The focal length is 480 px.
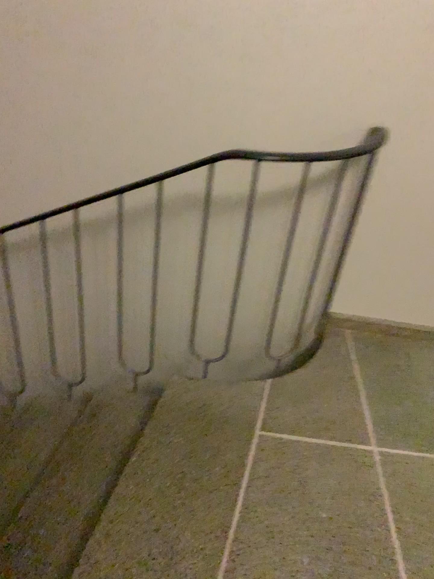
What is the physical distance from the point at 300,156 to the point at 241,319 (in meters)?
0.81

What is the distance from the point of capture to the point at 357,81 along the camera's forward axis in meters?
1.71

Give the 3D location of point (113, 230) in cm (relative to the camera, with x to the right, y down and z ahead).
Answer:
(-46, -23, 213)

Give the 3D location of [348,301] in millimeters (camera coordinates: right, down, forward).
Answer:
(615, 82, 2236)

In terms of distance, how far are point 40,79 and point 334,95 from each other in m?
1.09

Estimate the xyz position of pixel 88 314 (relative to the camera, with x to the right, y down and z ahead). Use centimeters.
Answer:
(-63, 15, 238)

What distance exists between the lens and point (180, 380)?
185cm

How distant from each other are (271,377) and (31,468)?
0.98 meters

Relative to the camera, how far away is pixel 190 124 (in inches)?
72.6

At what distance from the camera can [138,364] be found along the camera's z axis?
8.16 ft

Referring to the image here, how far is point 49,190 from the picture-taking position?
6.68 feet

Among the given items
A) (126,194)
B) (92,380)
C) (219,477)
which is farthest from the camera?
(92,380)

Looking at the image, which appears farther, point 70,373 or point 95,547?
point 70,373

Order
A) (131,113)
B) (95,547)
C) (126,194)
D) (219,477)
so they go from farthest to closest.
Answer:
1. (126,194)
2. (131,113)
3. (219,477)
4. (95,547)

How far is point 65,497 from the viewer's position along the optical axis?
1598 mm

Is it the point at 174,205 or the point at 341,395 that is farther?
the point at 174,205

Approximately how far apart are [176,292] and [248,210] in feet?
2.19

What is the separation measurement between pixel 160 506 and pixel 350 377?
37.9 inches

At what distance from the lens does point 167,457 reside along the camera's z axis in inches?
62.2

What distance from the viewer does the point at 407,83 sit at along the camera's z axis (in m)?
1.70

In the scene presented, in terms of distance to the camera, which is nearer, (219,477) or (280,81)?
(219,477)

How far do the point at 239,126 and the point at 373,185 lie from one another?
578 millimetres

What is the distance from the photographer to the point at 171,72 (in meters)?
1.75
